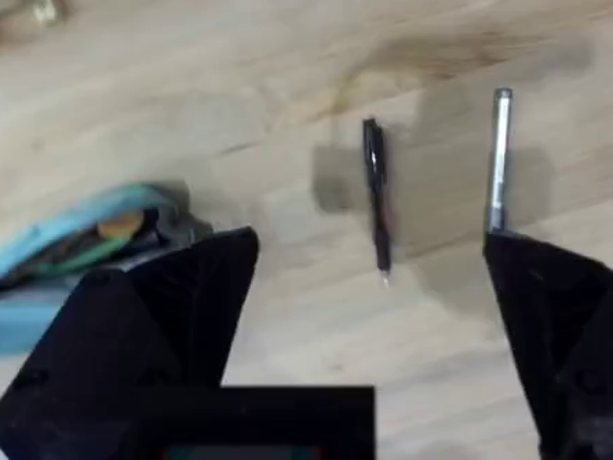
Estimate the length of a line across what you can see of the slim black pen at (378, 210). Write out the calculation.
Real span ~ 13.3 cm
Edges: (372, 117), (382, 272)
Span in pixels = sqrt((382 - 372)**2 + (272 - 117)**2) = 155 px
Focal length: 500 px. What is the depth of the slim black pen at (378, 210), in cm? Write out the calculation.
Distance from the camera = focal length * real span / span in pixels = 500 * 13.3 / 155 = 42.9 cm
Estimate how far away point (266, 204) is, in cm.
43.8
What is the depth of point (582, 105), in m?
0.413
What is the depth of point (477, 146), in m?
0.422
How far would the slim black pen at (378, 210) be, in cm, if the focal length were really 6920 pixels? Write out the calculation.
Distance from the camera = focal length * real span / span in pixels = 6920 * 13.3 / 155 = 593.8 cm
